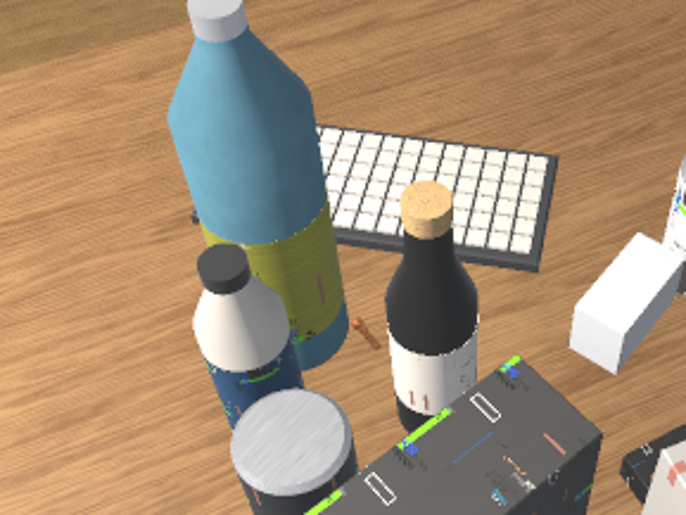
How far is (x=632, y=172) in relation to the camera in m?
0.875

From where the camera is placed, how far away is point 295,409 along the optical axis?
627 mm

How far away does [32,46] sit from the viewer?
8.330ft

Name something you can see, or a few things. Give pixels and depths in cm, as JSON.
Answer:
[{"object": "block", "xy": [625, 302], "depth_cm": 71.9}, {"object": "can", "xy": [290, 454], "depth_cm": 60.7}, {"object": "bottle", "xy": [259, 169], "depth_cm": 60.6}]

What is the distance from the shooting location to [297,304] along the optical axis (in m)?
0.712

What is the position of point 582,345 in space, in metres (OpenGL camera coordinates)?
(0.185, -0.068, -0.748)

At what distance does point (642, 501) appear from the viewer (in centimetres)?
67.0

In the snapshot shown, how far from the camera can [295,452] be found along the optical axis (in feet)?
1.994

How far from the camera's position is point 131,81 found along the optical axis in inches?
39.86

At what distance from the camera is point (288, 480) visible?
0.596 m
